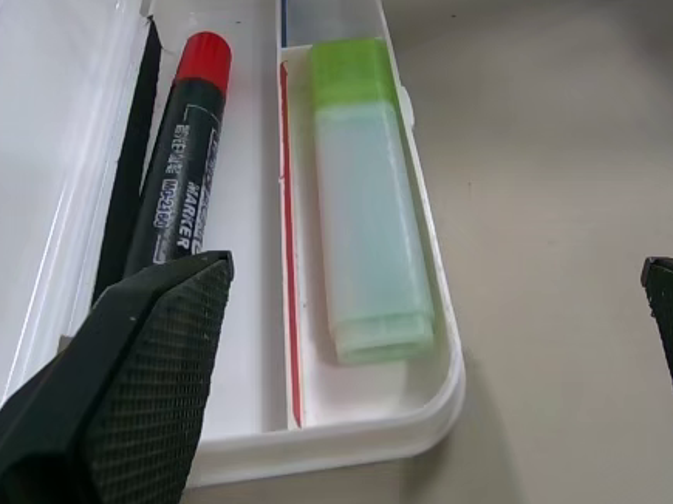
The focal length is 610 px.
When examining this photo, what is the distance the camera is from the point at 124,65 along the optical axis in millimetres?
205

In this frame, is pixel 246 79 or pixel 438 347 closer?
pixel 438 347

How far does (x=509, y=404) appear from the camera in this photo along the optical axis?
0.146m

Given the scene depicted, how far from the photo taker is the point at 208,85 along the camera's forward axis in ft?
0.638

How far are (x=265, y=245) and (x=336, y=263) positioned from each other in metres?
0.024

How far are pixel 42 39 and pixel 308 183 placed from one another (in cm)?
8.6

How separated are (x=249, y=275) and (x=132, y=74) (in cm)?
8.5

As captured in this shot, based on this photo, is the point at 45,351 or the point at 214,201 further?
the point at 214,201

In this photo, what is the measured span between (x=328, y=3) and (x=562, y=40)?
91 millimetres

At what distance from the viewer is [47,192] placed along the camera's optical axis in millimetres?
163

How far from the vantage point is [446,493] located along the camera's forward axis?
0.444ft

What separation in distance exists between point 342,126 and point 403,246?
48mm

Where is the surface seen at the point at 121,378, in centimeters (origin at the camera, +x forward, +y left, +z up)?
(6.8, 2.3, -1.3)

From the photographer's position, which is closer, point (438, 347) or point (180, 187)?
point (438, 347)

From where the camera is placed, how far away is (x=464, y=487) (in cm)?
13.6

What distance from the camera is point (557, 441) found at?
0.139 meters

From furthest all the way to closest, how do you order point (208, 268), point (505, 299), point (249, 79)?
point (249, 79)
point (505, 299)
point (208, 268)

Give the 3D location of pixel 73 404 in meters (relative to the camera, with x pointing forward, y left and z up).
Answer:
(0.065, 0.026, -0.015)

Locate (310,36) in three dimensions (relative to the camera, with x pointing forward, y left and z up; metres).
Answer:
(0.225, 0.010, 0.080)

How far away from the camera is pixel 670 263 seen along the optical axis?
0.306ft

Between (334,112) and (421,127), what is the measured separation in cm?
3.5

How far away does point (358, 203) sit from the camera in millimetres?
167

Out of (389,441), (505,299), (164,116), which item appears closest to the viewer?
(389,441)
